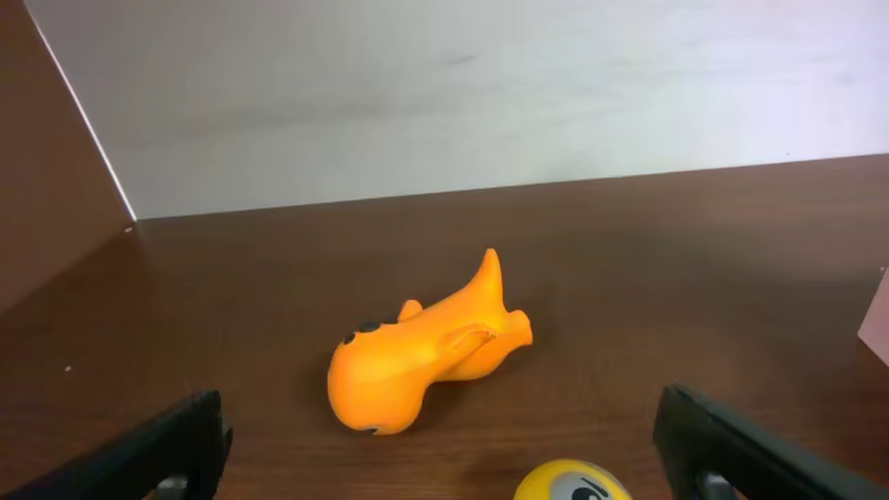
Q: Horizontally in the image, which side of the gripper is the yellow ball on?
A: Right.
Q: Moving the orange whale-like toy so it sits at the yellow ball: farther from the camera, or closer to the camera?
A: Closer.
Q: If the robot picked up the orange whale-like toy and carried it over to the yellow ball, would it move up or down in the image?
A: Down.
